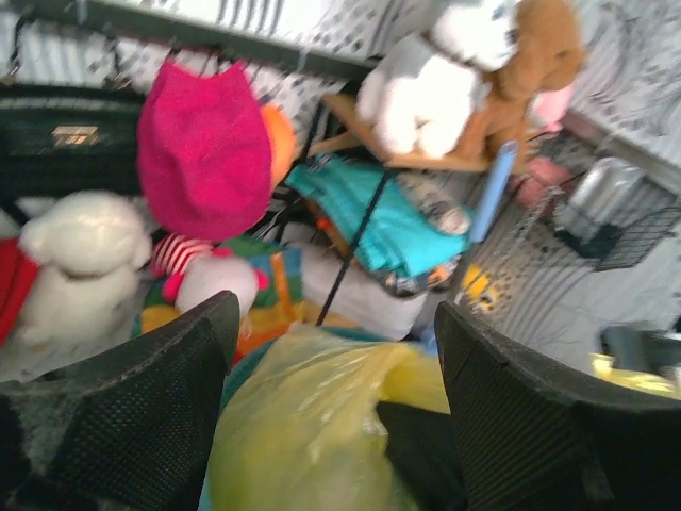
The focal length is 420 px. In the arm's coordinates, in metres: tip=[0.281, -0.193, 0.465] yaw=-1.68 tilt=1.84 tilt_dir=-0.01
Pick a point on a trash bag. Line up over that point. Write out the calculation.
Trash bag: pixel (301, 441)
Where the gripper would land: (241, 487)
Error right in the image ≈ 0.022 m
Error up in the image ≈ 0.013 m
Image right, in the arm's axes = (cos(yaw), sin(yaw)) = (cos(-1.68), sin(-1.68)) = (-0.109, -0.994)
Image up, in the arm's axes = (-sin(yaw), cos(yaw)) = (0.994, -0.109)
Move = error right · image right + error up · image up = 0.022 · (-0.109, -0.994) + 0.013 · (0.994, -0.109) = (0.011, -0.023) m
Goal = tip + move = (0.281, -0.193) + (0.011, -0.023) = (0.292, -0.216) m
Length of the move = √(0.011² + (-0.023)²) = 0.025 m
Lined up to begin with (within 0.02 m)? 0.025 ≥ 0.02, so no
